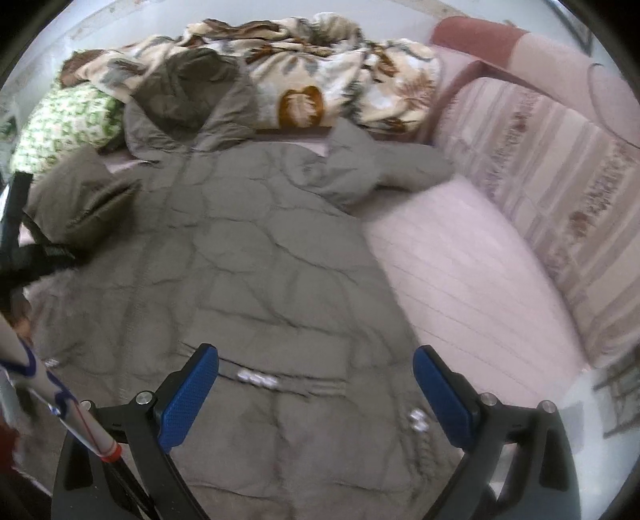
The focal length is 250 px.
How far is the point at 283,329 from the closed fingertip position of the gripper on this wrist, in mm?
72

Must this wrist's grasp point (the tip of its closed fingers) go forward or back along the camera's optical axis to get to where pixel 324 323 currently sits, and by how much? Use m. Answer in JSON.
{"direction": "forward", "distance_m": 0.072}

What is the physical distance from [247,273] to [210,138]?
319mm

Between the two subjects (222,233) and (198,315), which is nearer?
(198,315)

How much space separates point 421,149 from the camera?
0.531 metres

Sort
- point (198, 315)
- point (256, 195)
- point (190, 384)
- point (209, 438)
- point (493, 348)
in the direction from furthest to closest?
point (256, 195)
point (493, 348)
point (198, 315)
point (209, 438)
point (190, 384)

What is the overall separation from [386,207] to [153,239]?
34.0 centimetres

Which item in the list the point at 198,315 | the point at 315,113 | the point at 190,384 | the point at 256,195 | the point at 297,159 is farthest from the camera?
the point at 315,113

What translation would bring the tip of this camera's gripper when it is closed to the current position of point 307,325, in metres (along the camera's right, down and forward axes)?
(-0.009, 0.004, 0.069)

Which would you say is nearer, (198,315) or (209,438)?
(209,438)

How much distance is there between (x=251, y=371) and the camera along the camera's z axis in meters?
0.170

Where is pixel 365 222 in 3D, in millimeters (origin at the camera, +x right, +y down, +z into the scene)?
(70, -76, 344)

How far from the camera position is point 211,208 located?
11.75 inches

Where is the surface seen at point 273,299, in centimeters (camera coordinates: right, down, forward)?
(-3.8, 2.1, 21.3)

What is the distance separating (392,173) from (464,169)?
37.8 cm

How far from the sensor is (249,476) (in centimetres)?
12.2

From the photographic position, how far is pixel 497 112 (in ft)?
1.255

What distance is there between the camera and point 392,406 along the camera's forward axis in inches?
6.18

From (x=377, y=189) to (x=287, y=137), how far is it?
263 millimetres

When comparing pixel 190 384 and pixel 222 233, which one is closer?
pixel 190 384

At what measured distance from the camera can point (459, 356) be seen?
0.229 m

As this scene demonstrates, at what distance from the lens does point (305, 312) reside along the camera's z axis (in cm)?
20.6

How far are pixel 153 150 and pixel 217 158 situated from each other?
5.89 inches

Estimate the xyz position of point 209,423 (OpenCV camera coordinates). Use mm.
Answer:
(-76, 105, 140)

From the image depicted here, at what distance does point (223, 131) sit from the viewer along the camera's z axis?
378 millimetres

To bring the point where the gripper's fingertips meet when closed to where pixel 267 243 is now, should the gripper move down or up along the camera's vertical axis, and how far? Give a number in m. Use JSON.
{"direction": "up", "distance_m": 0.071}

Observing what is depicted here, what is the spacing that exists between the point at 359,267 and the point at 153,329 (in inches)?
8.00
